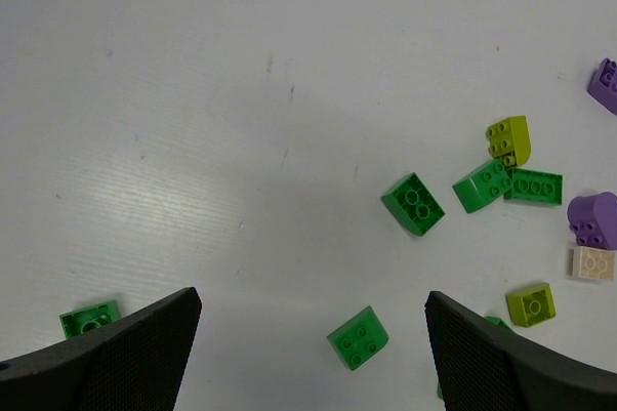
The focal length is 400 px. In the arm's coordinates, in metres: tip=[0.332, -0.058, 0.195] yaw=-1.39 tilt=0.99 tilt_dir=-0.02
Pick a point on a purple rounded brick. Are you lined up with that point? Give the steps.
Purple rounded brick: pixel (600, 224)
Where the gripper would land if lowered straight down: (253, 287)
Gap right in the image ≈ 0.335 m
Gap up in the image ≈ 0.064 m
Image right, in the arm's axes = (cos(yaw), sin(yaw)) = (cos(-1.39), sin(-1.39)) = (0.180, -0.984)
Image up, in the arm's axes = (-sin(yaw), cos(yaw)) = (0.984, 0.180)
Move = gap right · image right + gap up · image up = 0.335 · (0.180, -0.984) + 0.064 · (0.984, 0.180) = (0.123, -0.318) m
Target = tip + move = (0.332, -0.058) + (0.123, -0.318) = (0.455, -0.376) m
Distance to move = √(0.123² + (-0.318)²) = 0.341 m
Lined up (within 0.02 m)? 0.341 ≥ 0.02, so no
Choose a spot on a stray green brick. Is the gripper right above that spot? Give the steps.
Stray green brick: pixel (408, 200)
Where the gripper would land if lowered straight down: (253, 287)
Gap right in the image ≈ 0.132 m
Gap up in the image ≈ 0.078 m
Image right, in the arm's axes = (cos(yaw), sin(yaw)) = (cos(-1.39), sin(-1.39)) = (0.180, -0.984)
Image up, in the arm's axes = (-sin(yaw), cos(yaw)) = (0.984, 0.180)
Move = gap right · image right + gap up · image up = 0.132 · (0.180, -0.984) + 0.078 · (0.984, 0.180) = (0.101, -0.116) m
Target = tip + move = (0.332, -0.058) + (0.101, -0.116) = (0.433, -0.174) m
Distance to move = √(0.101² + (-0.116)²) = 0.154 m
Lined up (within 0.02 m)? 0.154 ≥ 0.02, so no
